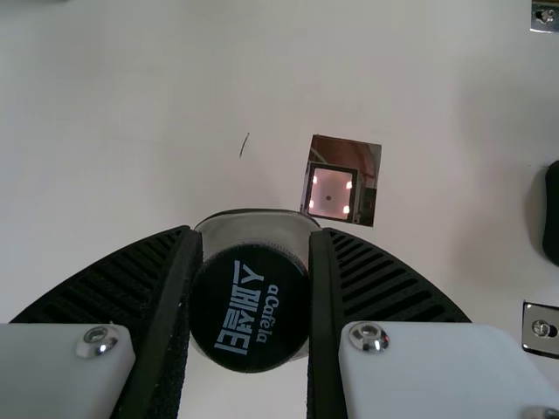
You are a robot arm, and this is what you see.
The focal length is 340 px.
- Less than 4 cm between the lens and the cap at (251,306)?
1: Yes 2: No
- 2
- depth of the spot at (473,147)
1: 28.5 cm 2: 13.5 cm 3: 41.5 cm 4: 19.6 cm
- 1
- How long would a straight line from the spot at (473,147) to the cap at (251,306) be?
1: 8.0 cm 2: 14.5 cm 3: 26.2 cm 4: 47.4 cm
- 3
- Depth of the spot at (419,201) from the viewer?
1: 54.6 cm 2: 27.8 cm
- 2
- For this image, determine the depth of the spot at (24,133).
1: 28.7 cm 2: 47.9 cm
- 1
